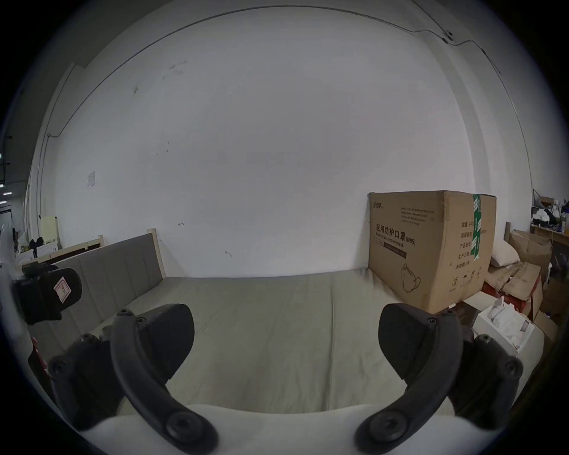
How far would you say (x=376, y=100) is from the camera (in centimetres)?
83.3

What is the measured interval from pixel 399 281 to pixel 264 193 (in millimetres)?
876

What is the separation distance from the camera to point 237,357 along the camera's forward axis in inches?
16.48

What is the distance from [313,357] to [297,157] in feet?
3.172

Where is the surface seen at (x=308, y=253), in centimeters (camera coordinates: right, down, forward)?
(14.7, 15.7, 103.3)

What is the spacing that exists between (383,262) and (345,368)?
654mm

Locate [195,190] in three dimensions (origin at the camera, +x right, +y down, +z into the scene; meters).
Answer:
(-0.579, -0.244, 0.980)

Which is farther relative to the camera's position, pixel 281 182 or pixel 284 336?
pixel 281 182

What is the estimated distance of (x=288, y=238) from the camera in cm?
102.0

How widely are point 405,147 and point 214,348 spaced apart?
5.001 feet

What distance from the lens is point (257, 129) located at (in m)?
0.910

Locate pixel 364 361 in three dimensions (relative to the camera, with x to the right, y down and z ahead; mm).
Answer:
(234, 394, 355)

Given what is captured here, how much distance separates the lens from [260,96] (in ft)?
2.838

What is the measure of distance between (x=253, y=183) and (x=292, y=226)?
346 mm

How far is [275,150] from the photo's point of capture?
3.059ft

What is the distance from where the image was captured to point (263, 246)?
103.0 centimetres

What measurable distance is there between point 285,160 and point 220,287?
2.787 feet

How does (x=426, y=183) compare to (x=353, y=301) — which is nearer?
(x=353, y=301)

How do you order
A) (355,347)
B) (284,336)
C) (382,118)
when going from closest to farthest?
(355,347), (284,336), (382,118)

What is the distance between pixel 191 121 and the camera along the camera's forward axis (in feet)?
2.954

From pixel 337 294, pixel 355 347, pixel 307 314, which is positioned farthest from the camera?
pixel 337 294

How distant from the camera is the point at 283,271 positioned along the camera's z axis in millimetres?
1054
